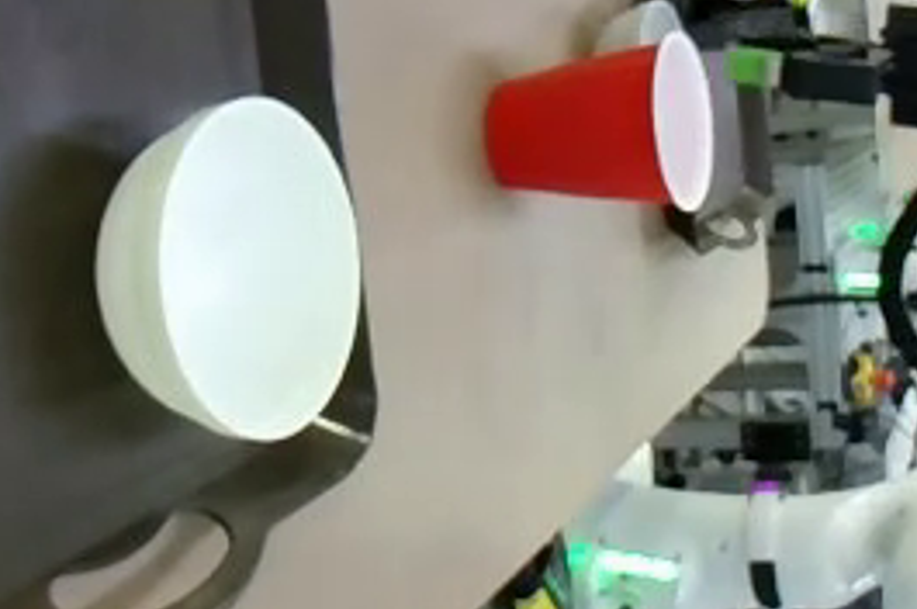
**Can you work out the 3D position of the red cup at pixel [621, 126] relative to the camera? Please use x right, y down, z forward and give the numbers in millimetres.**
(67, -102, 627)

